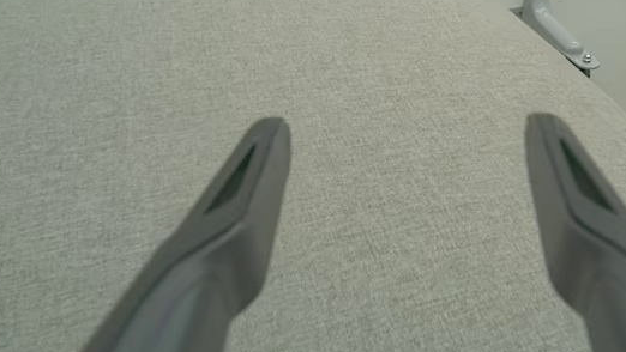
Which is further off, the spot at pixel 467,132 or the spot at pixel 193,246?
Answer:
The spot at pixel 467,132.
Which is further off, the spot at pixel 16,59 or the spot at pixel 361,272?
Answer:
The spot at pixel 16,59.
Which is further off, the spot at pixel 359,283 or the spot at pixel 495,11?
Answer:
The spot at pixel 495,11.
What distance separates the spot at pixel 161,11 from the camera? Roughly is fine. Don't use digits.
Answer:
Forty centimetres.
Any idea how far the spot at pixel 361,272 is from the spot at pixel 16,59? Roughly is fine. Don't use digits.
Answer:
Twenty-four centimetres.
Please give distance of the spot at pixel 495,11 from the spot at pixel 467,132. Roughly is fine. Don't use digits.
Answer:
Eighteen centimetres.
